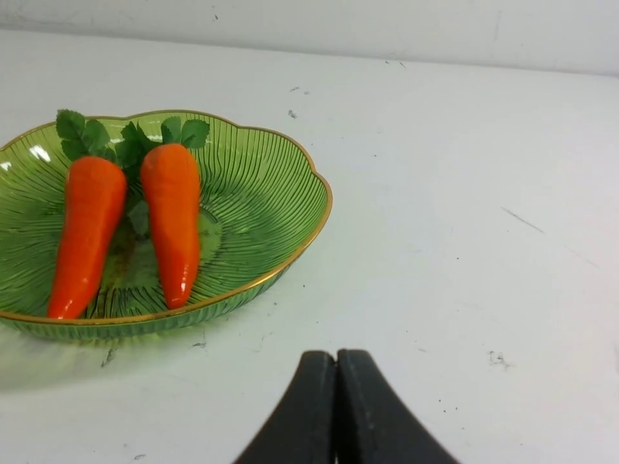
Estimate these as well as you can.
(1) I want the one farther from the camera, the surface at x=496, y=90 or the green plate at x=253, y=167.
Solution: surface at x=496, y=90
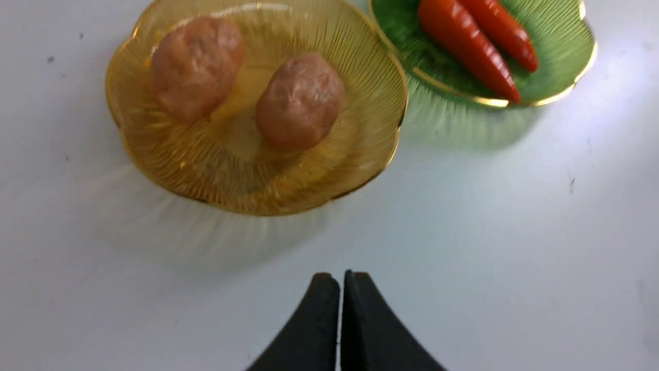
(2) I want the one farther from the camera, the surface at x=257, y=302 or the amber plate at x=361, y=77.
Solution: amber plate at x=361, y=77
